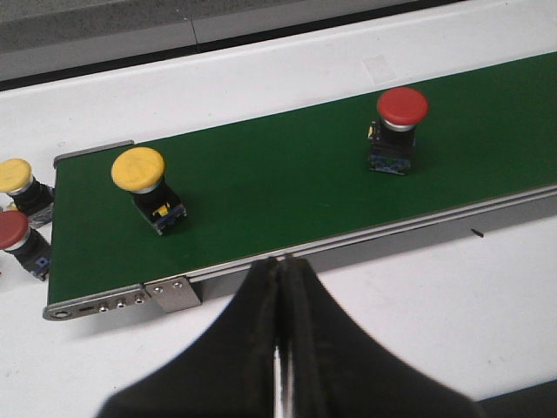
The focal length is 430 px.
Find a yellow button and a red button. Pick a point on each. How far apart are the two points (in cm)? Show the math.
Yellow button: pixel (137, 169), depth ≈ 31.3 cm
Red button: pixel (403, 106), depth ≈ 34.5 cm
Difference across the image ≈ 21.0 cm
Depth difference = 34.5 − 31.3 = 3.2 cm
Distance = √(difference across the image² + depth difference²) = √(21.0² + 3.2²) = 21.2 cm
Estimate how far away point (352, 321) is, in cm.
8.5
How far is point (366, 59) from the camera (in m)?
0.569
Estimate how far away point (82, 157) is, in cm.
41.5
